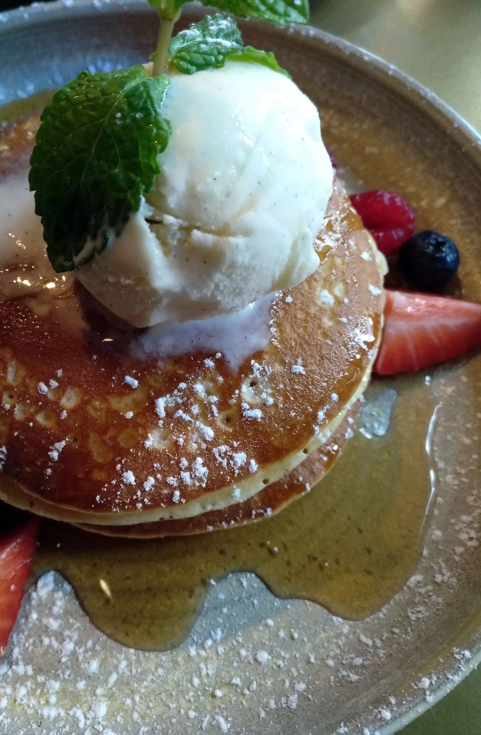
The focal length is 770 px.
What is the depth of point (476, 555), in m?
0.192
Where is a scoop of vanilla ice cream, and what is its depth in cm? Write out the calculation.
Pixel: (222, 201)
Edges: (141, 326), (293, 84)
Size in pixels = √((293 - 141)² + (326 - 84)²) = 286 px
True size ≈ 6.0 cm
Depth = focal length × true size / size in pixels = 770 × 6.0 / 286 = 16.2 cm
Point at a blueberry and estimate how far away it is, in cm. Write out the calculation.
Pixel: (428, 260)
Edges: (403, 275), (454, 245)
Size in pixels = √((454 - 403)² + (275 - 245)²) = 59 px
True size ≈ 1.8 cm
Depth = focal length × true size / size in pixels = 770 × 1.8 / 59 = 23.5 cm
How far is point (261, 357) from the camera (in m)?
0.184
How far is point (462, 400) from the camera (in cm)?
21.6
